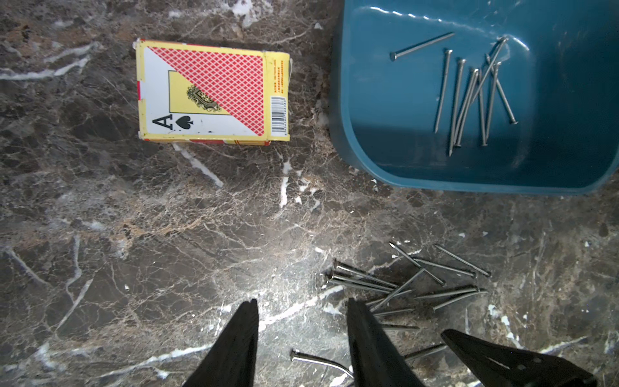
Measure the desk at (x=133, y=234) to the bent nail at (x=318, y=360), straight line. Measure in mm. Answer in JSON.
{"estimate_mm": 194}
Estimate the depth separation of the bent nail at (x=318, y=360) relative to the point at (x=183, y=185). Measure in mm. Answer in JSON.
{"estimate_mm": 27}
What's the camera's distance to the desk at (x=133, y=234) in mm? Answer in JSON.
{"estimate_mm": 175}
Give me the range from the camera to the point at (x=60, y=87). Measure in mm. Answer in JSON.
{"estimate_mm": 162}
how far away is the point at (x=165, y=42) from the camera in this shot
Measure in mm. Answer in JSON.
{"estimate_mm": 156}
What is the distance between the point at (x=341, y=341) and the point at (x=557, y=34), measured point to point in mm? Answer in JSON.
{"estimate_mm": 342}
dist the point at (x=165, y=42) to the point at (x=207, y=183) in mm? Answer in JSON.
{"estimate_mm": 100}
